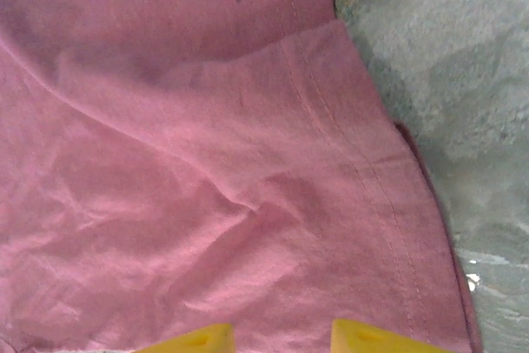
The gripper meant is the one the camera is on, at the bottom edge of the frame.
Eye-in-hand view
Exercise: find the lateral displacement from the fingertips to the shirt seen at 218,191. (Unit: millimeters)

Around 30 millimeters to the left.

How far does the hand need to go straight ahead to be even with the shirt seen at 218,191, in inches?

About 3.4 inches, forward only.

